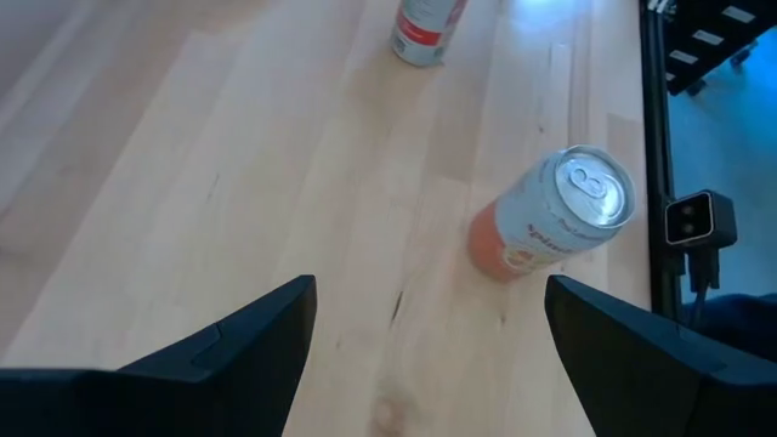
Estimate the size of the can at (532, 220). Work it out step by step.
Real span ≈ 12.8 cm
Endpoints: (470, 252), (627, 174)
Span in the image = √((627 - 470)² + (252 - 174)²) = 175 px
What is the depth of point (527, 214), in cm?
24.7
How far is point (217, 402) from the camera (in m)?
0.06
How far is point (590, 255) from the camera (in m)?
0.36
